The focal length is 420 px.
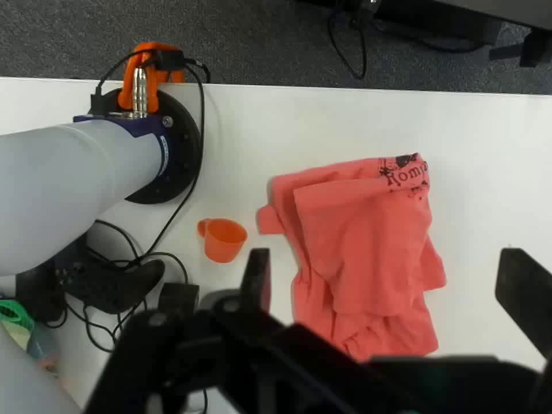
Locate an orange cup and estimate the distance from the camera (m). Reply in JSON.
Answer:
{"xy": [223, 241], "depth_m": 0.593}

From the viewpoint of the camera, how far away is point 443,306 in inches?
24.52

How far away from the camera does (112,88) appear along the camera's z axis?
1.887 ft

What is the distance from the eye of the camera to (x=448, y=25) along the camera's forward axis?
1.152 metres

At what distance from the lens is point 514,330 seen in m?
0.618

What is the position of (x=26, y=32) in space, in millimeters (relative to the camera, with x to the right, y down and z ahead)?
(-744, -522, 1311)

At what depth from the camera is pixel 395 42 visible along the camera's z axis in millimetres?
1240

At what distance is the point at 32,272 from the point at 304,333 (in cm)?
65.7

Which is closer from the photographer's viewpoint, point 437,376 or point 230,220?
point 437,376

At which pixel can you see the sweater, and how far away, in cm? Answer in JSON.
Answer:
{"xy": [362, 241], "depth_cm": 54.9}

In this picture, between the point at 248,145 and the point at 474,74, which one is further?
the point at 474,74

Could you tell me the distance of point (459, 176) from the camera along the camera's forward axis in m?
0.566

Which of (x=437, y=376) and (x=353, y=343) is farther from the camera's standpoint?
(x=353, y=343)

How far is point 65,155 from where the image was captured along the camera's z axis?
349mm

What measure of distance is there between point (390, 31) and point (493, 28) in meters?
0.282

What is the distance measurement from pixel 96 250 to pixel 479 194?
1.852 ft

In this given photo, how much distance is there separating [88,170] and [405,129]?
388 millimetres

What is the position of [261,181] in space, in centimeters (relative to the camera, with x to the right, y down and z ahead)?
(-1.9, -3.6, 59.4)

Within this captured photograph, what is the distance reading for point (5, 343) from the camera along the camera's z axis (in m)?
0.335
